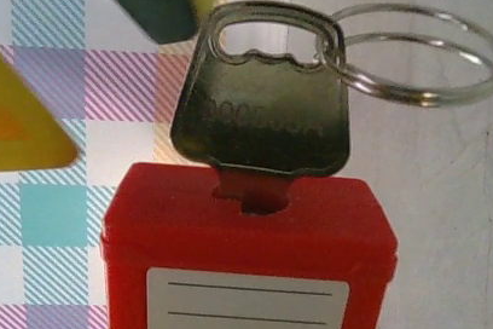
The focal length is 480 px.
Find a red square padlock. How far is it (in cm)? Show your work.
Pixel: (244, 315)
Edge pixels: (108, 307), (375, 327)
Span in the image = sqrt((375 - 108)^2 + (327 - 307)^2) = 268 px
True span ≈ 3.6 cm
Depth = focal length * true span / span in the image = 480 * 3.6 / 268 = 6.4 cm
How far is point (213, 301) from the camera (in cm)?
6.2
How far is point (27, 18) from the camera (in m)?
0.58
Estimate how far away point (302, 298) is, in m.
0.06
